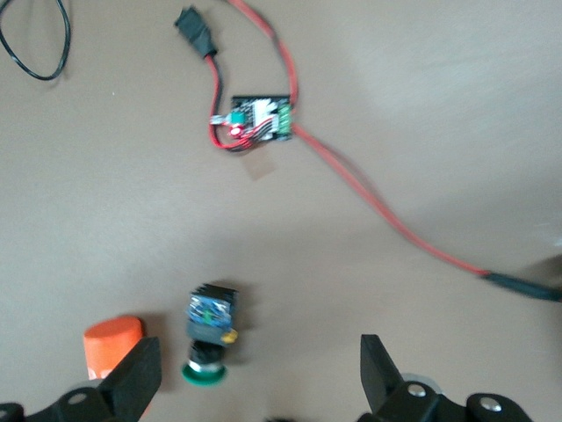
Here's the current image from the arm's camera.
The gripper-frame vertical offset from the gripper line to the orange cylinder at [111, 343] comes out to 0.056 m down.
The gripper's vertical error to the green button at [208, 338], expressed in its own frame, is 0.049 m down.
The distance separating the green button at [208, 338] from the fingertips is 0.132 m.
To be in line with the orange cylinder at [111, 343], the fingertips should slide 0.134 m left.
